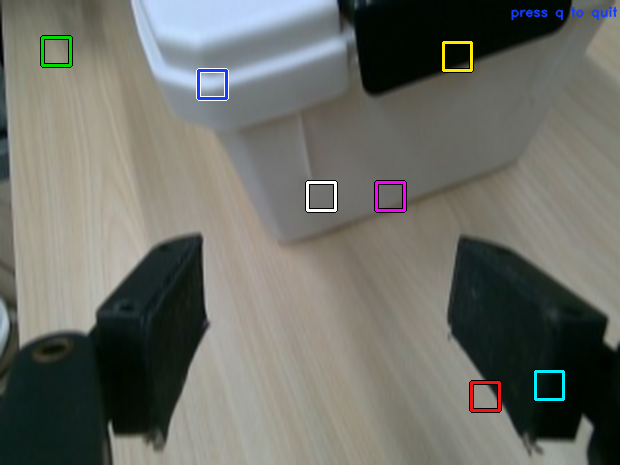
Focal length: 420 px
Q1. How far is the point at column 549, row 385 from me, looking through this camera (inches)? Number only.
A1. 2.8

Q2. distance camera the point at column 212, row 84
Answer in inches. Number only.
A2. 4.6

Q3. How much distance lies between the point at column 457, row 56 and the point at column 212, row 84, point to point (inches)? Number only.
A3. 2.9

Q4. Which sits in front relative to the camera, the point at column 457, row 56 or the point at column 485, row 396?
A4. point at column 457, row 56

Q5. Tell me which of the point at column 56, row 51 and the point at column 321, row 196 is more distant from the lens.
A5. point at column 56, row 51

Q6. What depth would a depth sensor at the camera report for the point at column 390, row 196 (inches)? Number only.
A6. 8.9

